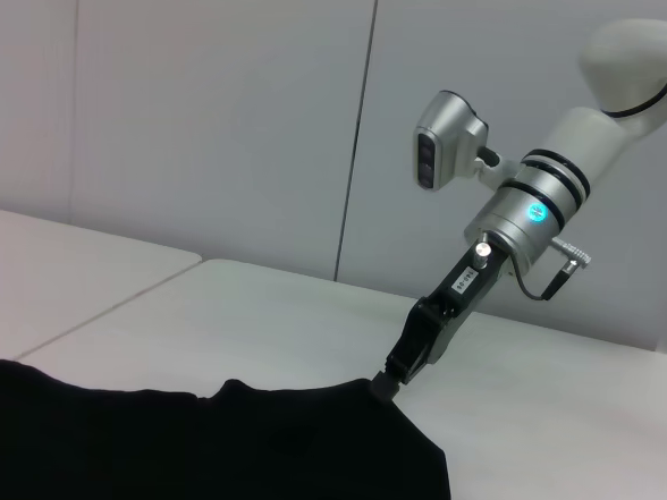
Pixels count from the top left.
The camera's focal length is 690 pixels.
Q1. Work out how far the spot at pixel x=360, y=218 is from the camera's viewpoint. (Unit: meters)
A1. 0.866 m

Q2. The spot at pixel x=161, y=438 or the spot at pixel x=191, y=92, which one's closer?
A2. the spot at pixel x=161, y=438

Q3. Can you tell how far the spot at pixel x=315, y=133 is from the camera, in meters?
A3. 0.855 m

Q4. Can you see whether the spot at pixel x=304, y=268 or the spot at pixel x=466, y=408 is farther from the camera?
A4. the spot at pixel x=304, y=268

